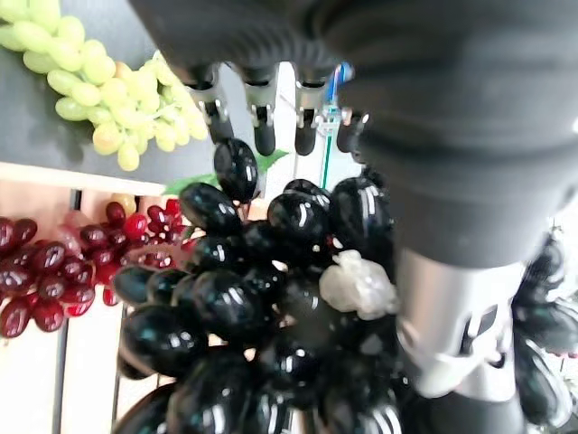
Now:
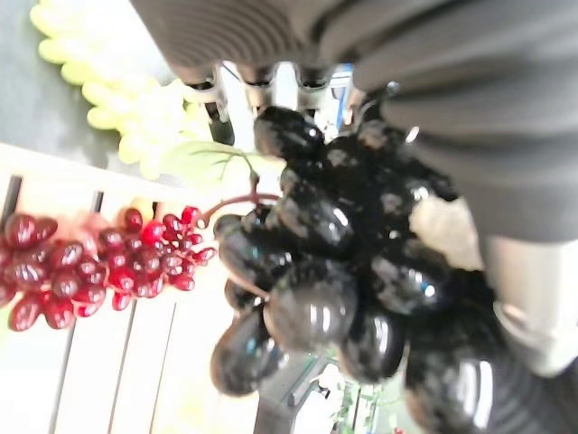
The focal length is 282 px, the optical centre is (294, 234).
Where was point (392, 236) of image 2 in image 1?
moved
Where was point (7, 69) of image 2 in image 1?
out of view
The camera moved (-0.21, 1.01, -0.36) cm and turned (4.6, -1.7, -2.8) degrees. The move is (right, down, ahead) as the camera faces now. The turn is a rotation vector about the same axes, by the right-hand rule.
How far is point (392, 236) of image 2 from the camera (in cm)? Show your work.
Same point in image 1: it moved, so can't triangulate
Depth ≈ 9.2 cm
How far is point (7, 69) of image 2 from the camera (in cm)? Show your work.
Same point in image 1: out of view, so can't triangulate
Depth ≈ 21.9 cm
